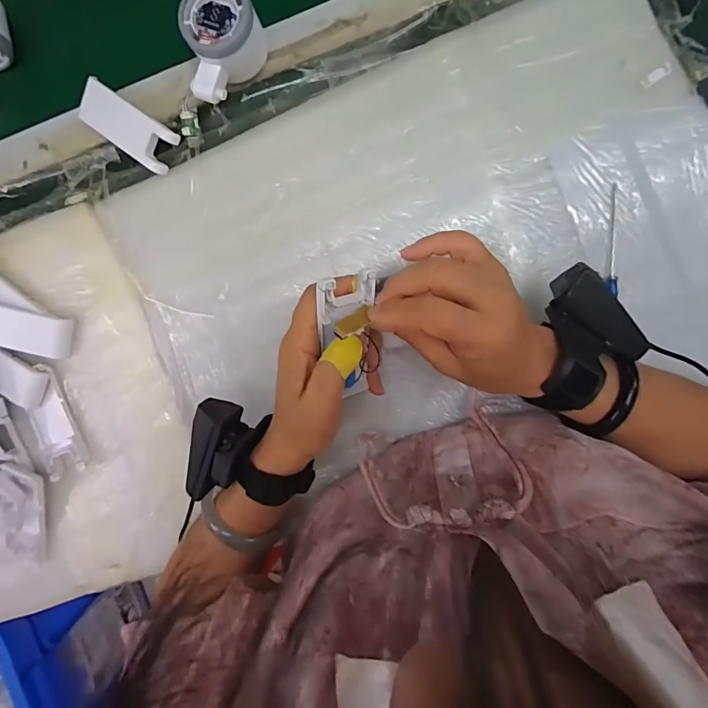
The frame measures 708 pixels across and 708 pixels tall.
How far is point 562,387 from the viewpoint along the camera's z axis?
29.0 cm

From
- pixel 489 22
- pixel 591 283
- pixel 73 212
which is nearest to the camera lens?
pixel 591 283

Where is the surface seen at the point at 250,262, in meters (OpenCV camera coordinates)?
(-0.096, -0.086, 0.382)

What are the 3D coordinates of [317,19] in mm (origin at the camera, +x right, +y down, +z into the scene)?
(-33, -293, 344)

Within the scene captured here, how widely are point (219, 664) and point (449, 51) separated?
46.0 centimetres

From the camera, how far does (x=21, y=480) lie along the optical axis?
386 mm

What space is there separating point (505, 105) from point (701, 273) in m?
0.204

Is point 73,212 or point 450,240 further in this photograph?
point 73,212

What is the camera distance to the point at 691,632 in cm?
20.6

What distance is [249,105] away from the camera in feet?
1.180

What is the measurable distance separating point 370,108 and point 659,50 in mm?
228

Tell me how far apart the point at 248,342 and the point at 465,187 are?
9.18 inches

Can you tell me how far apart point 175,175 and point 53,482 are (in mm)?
305

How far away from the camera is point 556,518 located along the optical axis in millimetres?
274

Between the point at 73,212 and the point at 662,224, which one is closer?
the point at 662,224

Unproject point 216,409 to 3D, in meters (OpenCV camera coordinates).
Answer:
(-0.101, 0.038, 0.314)

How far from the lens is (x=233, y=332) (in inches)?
15.46

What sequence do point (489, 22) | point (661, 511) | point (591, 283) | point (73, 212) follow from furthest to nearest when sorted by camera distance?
point (73, 212) > point (489, 22) > point (591, 283) > point (661, 511)

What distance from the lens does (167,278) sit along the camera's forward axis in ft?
1.262

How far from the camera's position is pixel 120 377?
396 mm

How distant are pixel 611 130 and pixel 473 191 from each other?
11.4 cm

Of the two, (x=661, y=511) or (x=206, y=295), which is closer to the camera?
(x=661, y=511)

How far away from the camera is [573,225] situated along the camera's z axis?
347 mm
